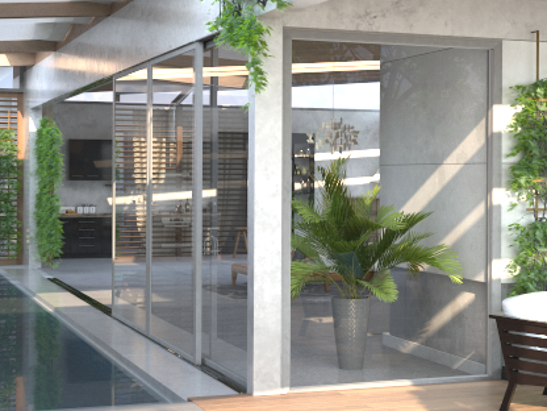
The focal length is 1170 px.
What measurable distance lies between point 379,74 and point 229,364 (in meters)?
2.58

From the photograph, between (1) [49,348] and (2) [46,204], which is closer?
(1) [49,348]

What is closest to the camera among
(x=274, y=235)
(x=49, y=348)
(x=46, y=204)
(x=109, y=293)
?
(x=274, y=235)

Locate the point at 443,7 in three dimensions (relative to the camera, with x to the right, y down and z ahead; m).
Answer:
(1.30, -1.51, 8.81)

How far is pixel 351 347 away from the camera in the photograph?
28.5 ft

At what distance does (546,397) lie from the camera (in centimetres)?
830

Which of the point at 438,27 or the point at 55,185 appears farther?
the point at 55,185

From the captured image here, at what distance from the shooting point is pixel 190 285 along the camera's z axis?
33.2 ft

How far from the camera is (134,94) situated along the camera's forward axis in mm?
12243

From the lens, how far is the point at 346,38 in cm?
858

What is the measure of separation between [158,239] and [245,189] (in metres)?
2.54

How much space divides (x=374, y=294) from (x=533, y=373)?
1.48m

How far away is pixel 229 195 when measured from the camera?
928cm

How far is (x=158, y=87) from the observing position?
36.9 ft

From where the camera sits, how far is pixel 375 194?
873 centimetres

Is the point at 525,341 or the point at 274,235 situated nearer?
the point at 525,341

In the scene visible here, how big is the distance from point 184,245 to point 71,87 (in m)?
6.37

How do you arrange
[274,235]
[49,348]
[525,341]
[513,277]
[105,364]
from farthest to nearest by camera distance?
[49,348] > [105,364] > [513,277] > [274,235] > [525,341]

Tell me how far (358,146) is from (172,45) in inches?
106

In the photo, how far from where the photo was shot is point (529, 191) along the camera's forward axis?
30.0 ft

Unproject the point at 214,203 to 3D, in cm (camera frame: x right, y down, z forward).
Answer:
(-48, -2, 968)

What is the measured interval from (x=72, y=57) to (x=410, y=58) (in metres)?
8.11

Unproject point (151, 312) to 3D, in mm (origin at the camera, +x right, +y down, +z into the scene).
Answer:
(-1183, 1044, 11494)
